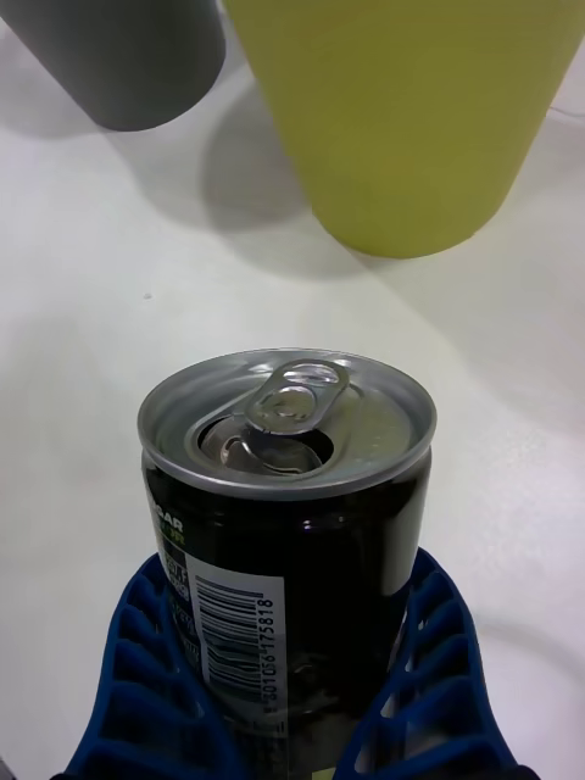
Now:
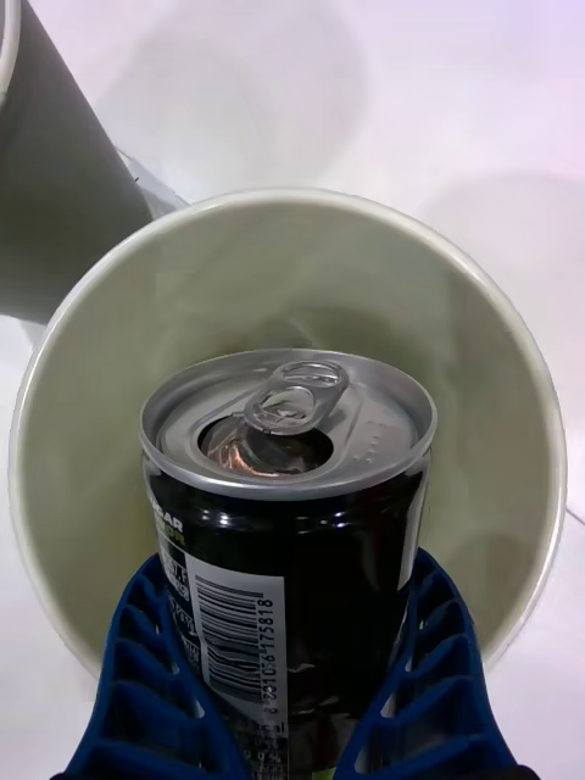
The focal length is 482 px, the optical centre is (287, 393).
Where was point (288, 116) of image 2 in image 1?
out of view
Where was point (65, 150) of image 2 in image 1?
out of view
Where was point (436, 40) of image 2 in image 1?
out of view
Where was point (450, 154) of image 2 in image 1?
out of view
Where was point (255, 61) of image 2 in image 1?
out of view
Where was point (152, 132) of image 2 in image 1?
out of view
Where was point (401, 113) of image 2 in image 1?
out of view
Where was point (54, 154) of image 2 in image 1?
out of view
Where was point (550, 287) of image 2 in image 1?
out of view
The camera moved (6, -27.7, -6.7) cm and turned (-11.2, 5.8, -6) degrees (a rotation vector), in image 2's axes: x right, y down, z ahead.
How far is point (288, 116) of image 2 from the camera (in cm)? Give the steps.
Same point in image 1: out of view, so can't triangulate
Depth ≈ 42.6 cm
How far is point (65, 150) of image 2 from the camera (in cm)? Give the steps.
Same point in image 1: out of view, so can't triangulate
Depth ≈ 26.9 cm
